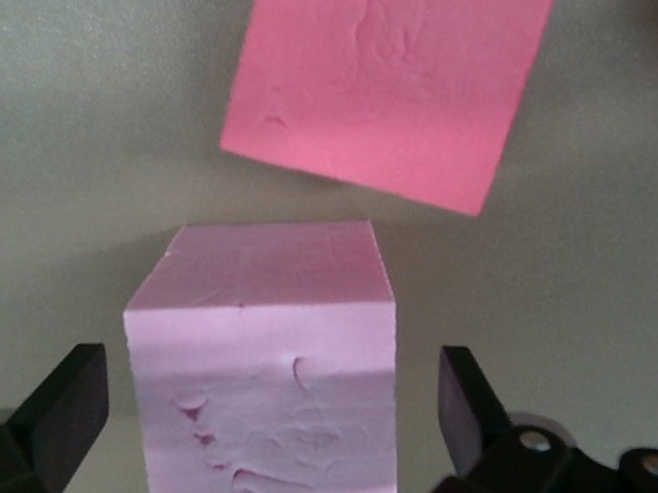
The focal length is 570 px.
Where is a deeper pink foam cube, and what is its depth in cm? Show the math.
Location: (396, 56)
Opposite edges: (253, 5), (526, 81)
Size in the image = sqrt((526 - 253)^2 + (81 - 5)^2) = 283 px
Actual size ≈ 5.9 cm
Depth = focal length * actual size / size in the image = 570 * 5.9 / 283 = 11.9 cm
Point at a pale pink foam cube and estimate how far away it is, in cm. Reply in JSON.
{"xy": [263, 385], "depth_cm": 13.5}
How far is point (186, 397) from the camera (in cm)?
13.6
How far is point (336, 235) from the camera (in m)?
0.17
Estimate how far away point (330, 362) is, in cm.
13.4
